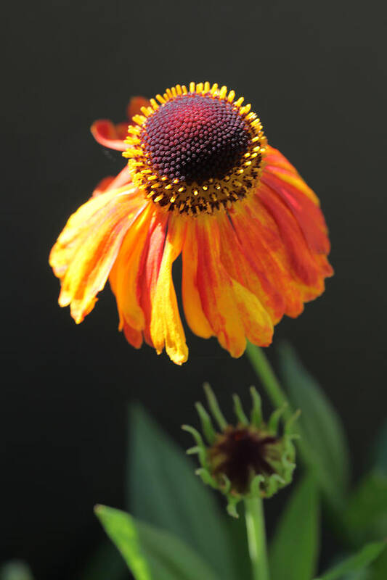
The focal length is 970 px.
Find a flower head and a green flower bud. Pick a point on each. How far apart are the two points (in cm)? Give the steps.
Flower head: at (198, 222), depth: about 13.9 cm
Green flower bud: at (244, 450), depth: about 14.2 cm
Difference in the image plane: about 3.4 cm
Depth difference = 14.2 - 13.9 = 0.3 cm
Straight-line distance = sqrt(difference in the image plane^2 + depth difference^2) = sqrt(3.4^2 + 0.3^2) = 3.4 cm
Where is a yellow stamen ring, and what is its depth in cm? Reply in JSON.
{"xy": [195, 148], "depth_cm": 13.2}
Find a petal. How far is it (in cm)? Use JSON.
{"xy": [168, 300], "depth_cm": 13.1}
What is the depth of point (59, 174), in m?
0.211
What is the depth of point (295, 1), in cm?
20.3
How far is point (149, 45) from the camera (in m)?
0.202
